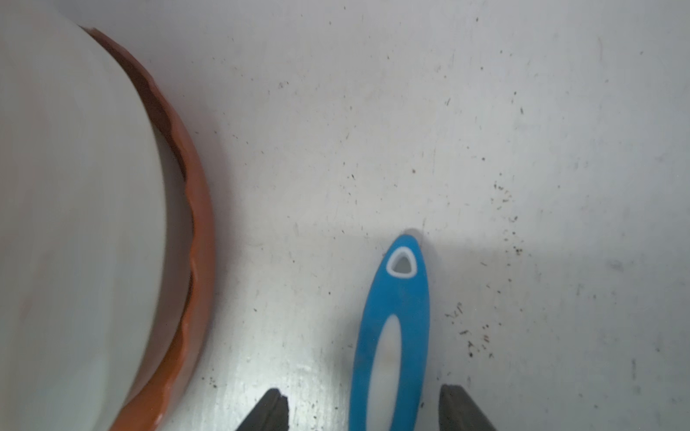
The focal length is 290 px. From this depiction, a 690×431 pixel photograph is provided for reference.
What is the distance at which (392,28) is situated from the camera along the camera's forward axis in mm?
140

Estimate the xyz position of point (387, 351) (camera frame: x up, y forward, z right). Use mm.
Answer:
(-49, 111, 16)

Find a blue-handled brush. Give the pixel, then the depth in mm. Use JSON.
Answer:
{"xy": [392, 342], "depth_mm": 112}

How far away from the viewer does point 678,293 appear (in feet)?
0.351

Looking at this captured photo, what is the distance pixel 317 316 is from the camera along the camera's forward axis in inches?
4.73

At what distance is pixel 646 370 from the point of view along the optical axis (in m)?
0.104

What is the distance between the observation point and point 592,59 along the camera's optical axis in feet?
0.410

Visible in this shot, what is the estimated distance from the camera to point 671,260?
4.29 inches

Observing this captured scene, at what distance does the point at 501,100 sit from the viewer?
0.128 metres

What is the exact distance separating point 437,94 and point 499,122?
0.028m

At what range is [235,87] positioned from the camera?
0.483 feet

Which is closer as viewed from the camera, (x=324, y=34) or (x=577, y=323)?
(x=577, y=323)

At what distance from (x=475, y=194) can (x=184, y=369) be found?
0.440 ft

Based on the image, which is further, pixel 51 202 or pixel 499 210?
pixel 499 210

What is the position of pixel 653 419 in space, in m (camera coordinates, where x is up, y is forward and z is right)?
(-0.066, 0.101, 0.106)

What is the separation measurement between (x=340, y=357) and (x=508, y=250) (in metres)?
0.078

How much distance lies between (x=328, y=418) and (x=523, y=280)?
0.302 ft
